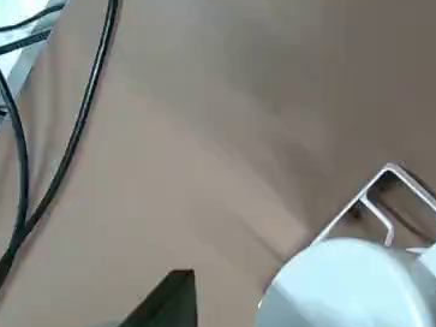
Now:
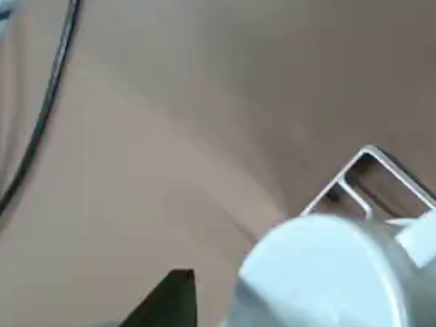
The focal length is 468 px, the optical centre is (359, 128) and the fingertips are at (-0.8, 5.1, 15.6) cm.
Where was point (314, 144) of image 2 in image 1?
[336, 161]
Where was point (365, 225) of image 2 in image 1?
[390, 249]
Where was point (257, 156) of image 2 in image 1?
[280, 172]
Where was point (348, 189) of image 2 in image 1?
[371, 206]
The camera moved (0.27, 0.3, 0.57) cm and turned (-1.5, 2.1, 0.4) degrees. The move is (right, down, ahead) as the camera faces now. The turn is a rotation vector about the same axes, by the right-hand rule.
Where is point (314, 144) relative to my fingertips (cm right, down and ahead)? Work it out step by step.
Match in image 1: (336, 161)
Lens distortion: small
With the camera's turn undone = (336, 161) rotated by (1.5, -2.1, -0.4) degrees = (319, 149)
Parallax in x = 319 - 314 = 5 px, too small to triangulate
Depth by eye ≈ 28.3 cm
Right of the camera = (x - centre x) · depth / focal length = (314 - 359) · 28.3 / 468 = -2.7 cm
Down from the camera = (y - centre y) · depth / focal length = (144 - 128) · 28.3 / 468 = 1.0 cm
Offset = (right, down, depth) - fingertips = (-2.7, 1.0, 28.3) - (-0.8, 5.1, 15.6) = (-1.9, -4.1, 12.7) cm
Between the fingers? no
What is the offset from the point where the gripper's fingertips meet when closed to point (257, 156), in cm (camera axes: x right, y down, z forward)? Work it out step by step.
Match in image 1: (280, 172)
Lens distortion: small
With the camera's turn undone = (280, 172) rotated by (1.5, -2.1, -0.4) degrees = (263, 161)
Parallax in x = 263 - 257 = 6 px, too small to triangulate
Depth by eye ≈ 29.0 cm
Right of the camera = (x - centre x) · depth / focal length = (257 - 359) · 29.0 / 468 = -6.3 cm
Down from the camera = (y - centre y) · depth / focal length = (156 - 128) · 29.0 / 468 = 1.7 cm
Offset = (right, down, depth) - fingertips = (-6.3, 1.7, 29.0) - (-0.8, 5.1, 15.6) = (-5.5, -3.4, 13.4) cm
Between the fingers? no
